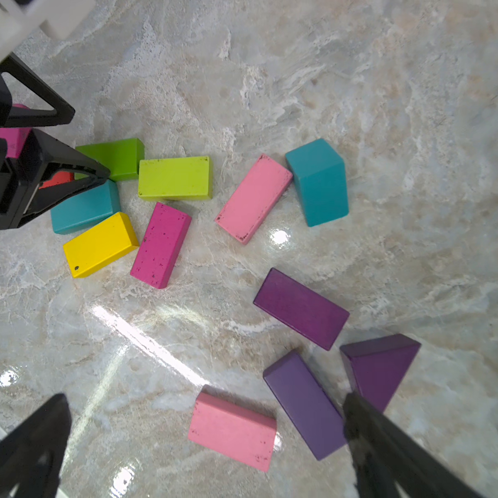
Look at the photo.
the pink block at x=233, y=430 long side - 0.059 m
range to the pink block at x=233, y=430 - 0.199 m
